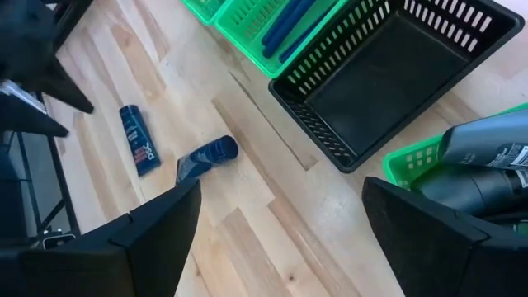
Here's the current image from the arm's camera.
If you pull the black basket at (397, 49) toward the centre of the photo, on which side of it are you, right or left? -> left
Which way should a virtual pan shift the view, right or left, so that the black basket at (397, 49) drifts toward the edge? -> left
